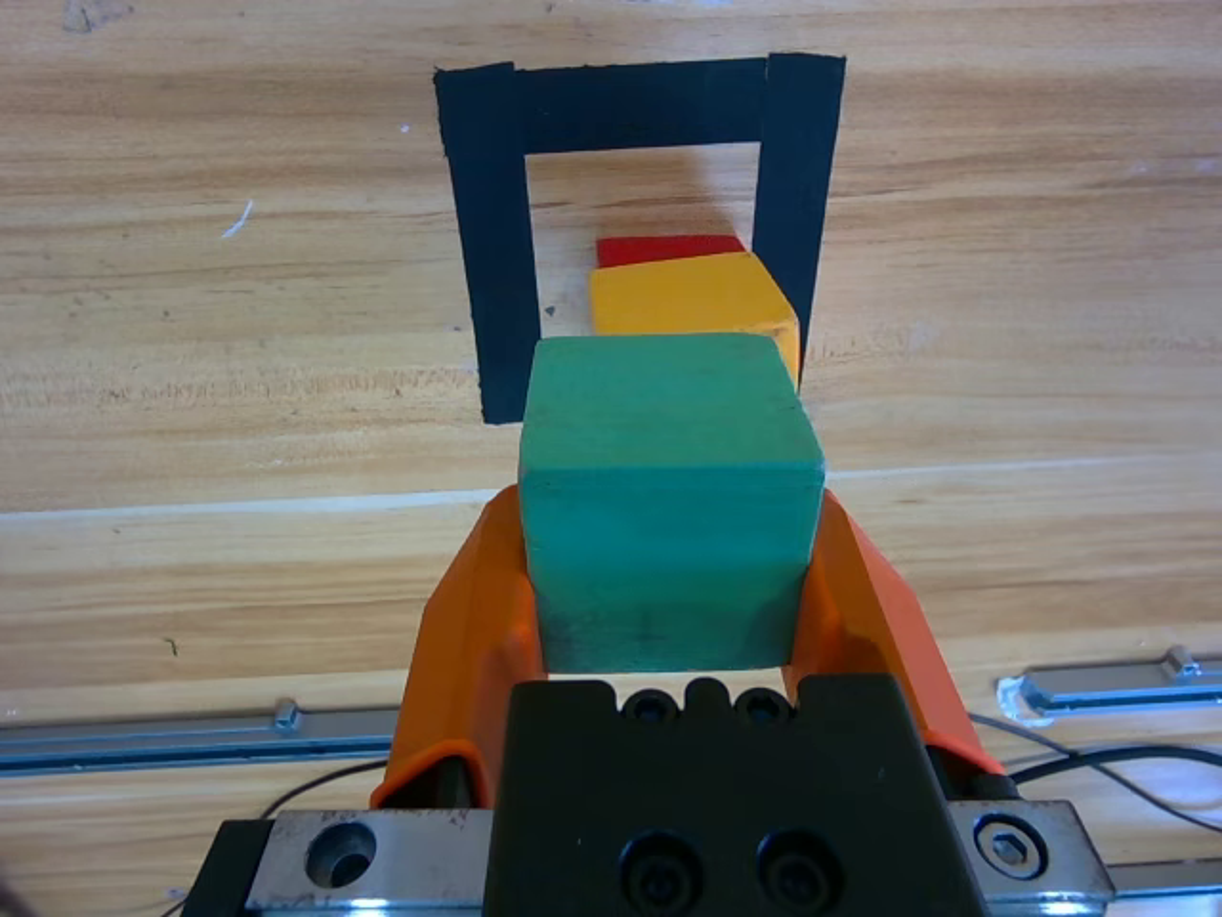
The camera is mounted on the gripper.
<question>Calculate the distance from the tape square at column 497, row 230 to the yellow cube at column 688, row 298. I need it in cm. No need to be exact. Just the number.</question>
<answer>8</answer>
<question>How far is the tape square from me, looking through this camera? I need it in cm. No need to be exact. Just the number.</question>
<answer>21</answer>
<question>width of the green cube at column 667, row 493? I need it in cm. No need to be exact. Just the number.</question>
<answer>4</answer>
